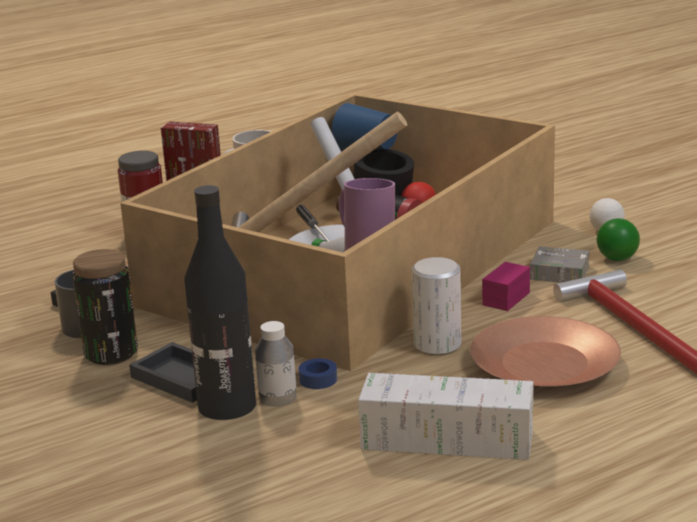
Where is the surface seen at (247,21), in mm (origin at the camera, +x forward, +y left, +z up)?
(3629, 273, 647)

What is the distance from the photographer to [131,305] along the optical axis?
1860mm

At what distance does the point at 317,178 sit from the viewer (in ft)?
6.520

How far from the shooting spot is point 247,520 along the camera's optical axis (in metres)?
1.515

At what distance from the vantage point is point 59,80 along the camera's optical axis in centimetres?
319.0

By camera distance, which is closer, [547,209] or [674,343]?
[674,343]

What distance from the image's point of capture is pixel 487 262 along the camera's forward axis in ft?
6.862

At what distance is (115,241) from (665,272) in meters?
0.907

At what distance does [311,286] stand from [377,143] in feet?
0.888

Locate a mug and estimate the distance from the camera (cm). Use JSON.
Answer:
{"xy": [366, 208], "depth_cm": 188.7}

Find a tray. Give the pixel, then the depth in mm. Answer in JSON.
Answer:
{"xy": [168, 371], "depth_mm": 1837}

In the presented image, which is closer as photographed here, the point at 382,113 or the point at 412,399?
the point at 412,399

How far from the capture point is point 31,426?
5.661ft

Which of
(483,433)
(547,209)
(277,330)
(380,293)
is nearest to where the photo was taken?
(483,433)

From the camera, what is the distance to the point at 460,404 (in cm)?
158.9

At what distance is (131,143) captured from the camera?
274.0 centimetres

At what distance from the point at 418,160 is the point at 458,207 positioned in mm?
402

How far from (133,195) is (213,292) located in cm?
63.3

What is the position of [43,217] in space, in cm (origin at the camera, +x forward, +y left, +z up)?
(238.6, 54.1, 7.7)
